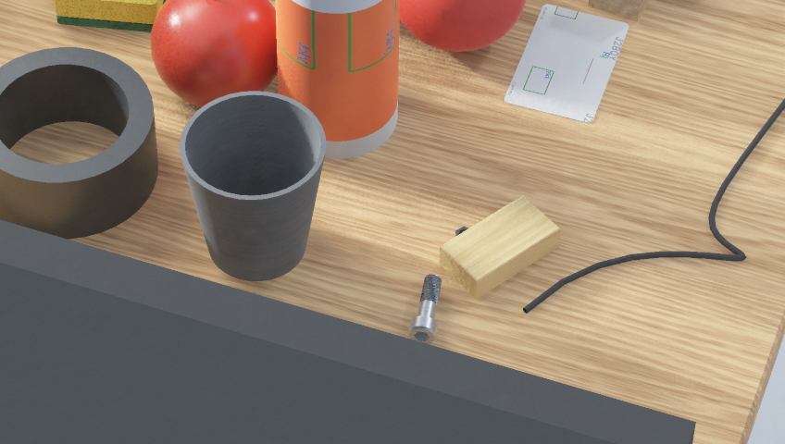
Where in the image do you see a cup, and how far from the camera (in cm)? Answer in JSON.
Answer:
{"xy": [254, 163], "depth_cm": 150.5}

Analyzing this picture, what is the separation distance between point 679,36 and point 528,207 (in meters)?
0.18

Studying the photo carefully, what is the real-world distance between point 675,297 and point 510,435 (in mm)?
476

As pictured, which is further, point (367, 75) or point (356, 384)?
point (367, 75)

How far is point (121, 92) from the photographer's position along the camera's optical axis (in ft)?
5.01

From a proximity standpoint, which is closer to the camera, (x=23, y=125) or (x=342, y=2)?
(x=342, y=2)

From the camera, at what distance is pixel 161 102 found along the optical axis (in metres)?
1.58

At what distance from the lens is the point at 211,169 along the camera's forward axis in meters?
1.49

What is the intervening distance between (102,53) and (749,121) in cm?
37.7

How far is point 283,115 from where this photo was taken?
1478mm

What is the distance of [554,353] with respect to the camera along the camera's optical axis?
1.46 meters

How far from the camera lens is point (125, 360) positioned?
1084mm

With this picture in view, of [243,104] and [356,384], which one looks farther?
[243,104]

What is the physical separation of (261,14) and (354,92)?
0.07m

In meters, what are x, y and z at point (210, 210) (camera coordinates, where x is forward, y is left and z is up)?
(1.447, 0.097, 0.006)

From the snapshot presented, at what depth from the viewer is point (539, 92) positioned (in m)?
1.59

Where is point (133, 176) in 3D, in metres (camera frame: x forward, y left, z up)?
(1.504, 0.144, 0.025)

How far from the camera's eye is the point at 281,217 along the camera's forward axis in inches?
56.95
